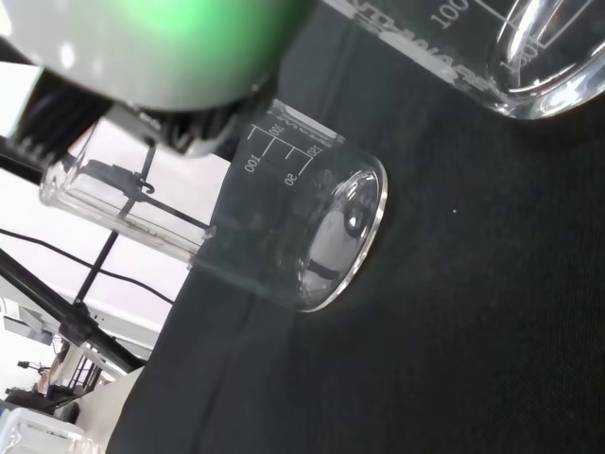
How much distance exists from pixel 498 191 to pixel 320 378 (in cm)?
8.1

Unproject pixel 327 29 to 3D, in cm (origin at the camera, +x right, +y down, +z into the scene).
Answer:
(1.6, -14.5, 42.3)

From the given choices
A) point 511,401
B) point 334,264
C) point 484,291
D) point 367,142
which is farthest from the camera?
point 367,142

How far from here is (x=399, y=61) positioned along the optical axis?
0.250 m

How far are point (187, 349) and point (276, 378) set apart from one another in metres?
0.169

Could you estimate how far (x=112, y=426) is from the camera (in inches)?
20.84

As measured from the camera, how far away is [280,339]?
23.0 cm

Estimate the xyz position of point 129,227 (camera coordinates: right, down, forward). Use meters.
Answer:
(-0.058, 0.000, 0.190)

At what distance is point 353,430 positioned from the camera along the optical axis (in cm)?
15.2

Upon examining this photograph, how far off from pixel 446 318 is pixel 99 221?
114 mm

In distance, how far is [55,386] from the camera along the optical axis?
2923mm

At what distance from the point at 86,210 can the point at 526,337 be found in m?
0.134

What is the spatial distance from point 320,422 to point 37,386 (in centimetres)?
371.3

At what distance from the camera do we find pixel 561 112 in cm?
13.3

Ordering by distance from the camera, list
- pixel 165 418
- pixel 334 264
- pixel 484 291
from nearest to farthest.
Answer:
pixel 484 291
pixel 334 264
pixel 165 418

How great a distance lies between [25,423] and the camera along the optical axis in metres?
0.536

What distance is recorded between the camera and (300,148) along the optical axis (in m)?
0.219

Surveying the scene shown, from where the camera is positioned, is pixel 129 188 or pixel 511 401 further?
pixel 129 188

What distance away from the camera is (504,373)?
0.369ft

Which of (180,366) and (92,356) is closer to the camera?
(180,366)

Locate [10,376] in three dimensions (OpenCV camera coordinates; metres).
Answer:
(-1.775, 0.898, 3.521)

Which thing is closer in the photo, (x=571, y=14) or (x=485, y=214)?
(x=571, y=14)

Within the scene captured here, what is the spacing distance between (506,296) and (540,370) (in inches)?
0.80
